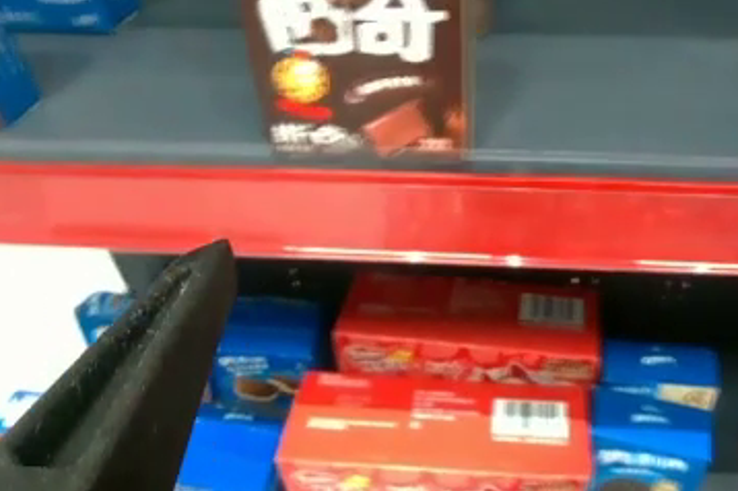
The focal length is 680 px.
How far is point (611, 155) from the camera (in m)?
0.294
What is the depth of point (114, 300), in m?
0.664
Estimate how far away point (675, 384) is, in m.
0.543
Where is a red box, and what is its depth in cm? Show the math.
Position in the image: (435, 467)
Edge pixels: (277, 458), (587, 476)
Span in the image = sqrt((587 - 277)^2 + (476 - 458)^2) = 311 px
Actual span: about 22.7 cm
Distance = focal length * actual span / span in the image = 680 * 22.7 / 311 = 49.6 cm
